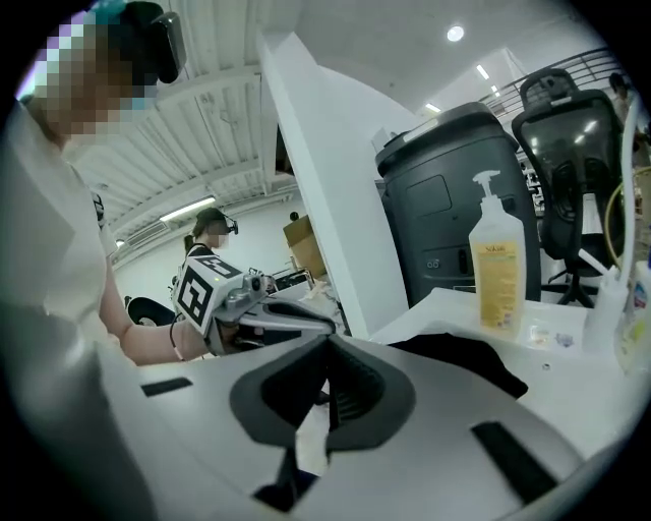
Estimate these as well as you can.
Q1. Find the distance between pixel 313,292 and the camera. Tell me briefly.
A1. From the lens, pixel 313,292 is about 840 mm away.

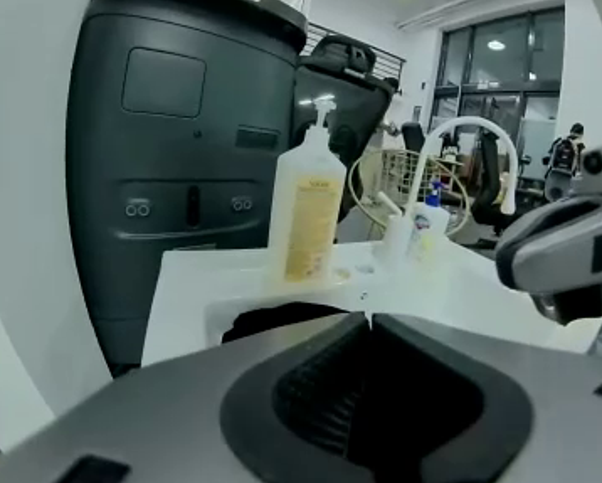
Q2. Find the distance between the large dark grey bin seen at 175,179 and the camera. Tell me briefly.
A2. From the lens, the large dark grey bin seen at 175,179 is about 524 mm away.

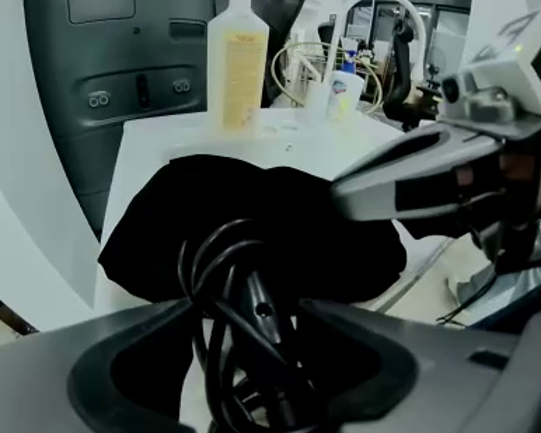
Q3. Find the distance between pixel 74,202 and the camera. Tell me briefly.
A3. From the lens, pixel 74,202 is about 414 mm away.

